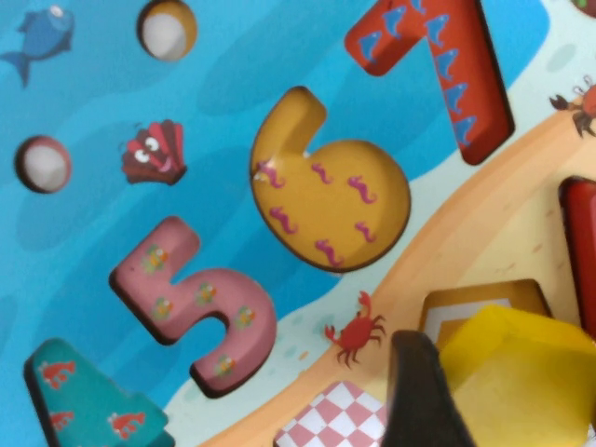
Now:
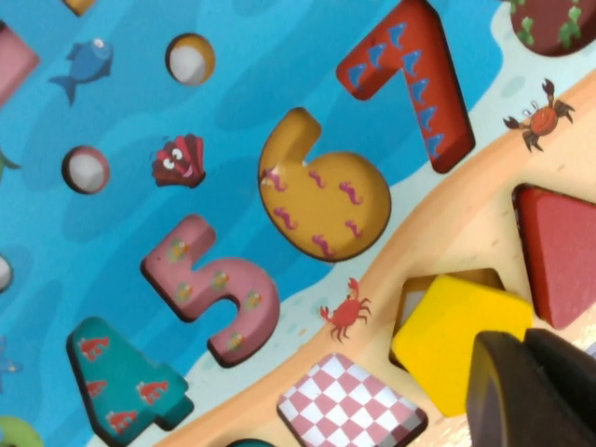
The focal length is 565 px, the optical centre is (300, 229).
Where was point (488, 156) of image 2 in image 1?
[530, 144]
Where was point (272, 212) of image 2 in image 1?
[267, 213]
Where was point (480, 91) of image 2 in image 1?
[522, 64]
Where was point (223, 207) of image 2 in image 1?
[209, 207]
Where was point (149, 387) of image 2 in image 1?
[123, 420]
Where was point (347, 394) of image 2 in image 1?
[357, 427]
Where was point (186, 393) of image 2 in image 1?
[166, 427]
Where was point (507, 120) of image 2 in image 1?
[553, 99]
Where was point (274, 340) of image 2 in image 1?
[269, 365]
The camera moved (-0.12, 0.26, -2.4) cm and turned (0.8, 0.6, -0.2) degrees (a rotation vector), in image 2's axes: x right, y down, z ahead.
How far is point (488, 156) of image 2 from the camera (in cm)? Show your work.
Match in image 1: (530, 144)
Lens distortion: small
Without the rotation = (530, 144) rotated by (-0.8, -0.6, 0.2) degrees = (523, 153)
Disparity in x = 523 - 488 = 35 px
Pixels from centre = 523 - 300 = 223 px
Depth = (focal length × move right - pixels from centre × move ahead) / disparity = (565 × (-0.12) - 223 × (-2.4)) / 35 = (-67.8 - (-535.2)) / 35 = 467.4 / 35 = 13.4 cm
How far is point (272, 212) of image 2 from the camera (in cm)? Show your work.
Match in image 1: (267, 213)
Lens distortion: small
Without the rotation = (267, 213) rotated by (-0.8, -0.6, 0.2) degrees = (261, 221)
Disparity in x = 261 - 272 = -11 px
Pixels from centre = 261 - 300 = -39 px
Depth = (focal length × move right - pixels from centre × move ahead) / disparity = (565 × (-0.12) - (-39) × (-2.4)) / (-11) = (-67.8 - 93.6) / (-11) = -161.4 / (-11) = 14.7 cm
